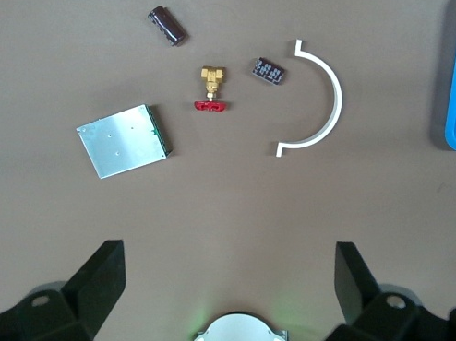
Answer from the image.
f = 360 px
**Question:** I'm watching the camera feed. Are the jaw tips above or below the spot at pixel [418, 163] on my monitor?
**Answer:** In the picture, the jaw tips are below the spot at pixel [418, 163].

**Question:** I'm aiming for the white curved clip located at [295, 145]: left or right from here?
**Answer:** Going by the photo, right.

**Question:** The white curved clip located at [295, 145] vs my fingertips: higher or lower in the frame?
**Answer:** In the frame, the white curved clip located at [295, 145] appears higher than the fingertips.

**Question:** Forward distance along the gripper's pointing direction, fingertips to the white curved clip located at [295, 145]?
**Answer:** Looks like 44.1 cm.

